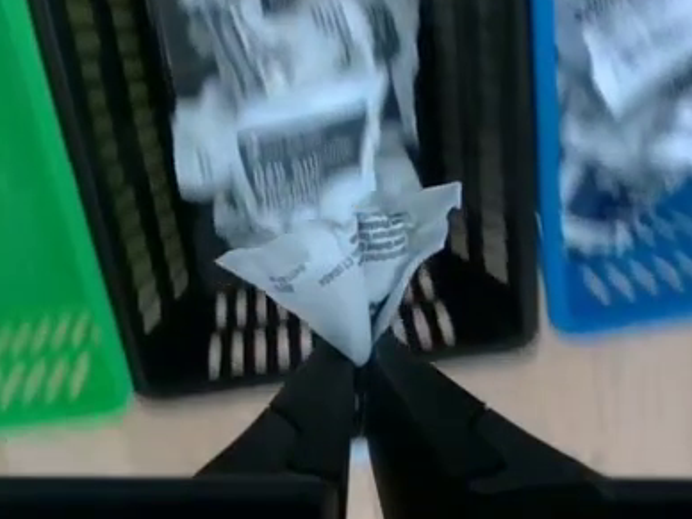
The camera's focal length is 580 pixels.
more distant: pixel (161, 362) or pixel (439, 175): Pixel (439, 175).
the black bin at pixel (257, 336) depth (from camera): 17.6 cm.
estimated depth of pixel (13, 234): 18.9 cm.
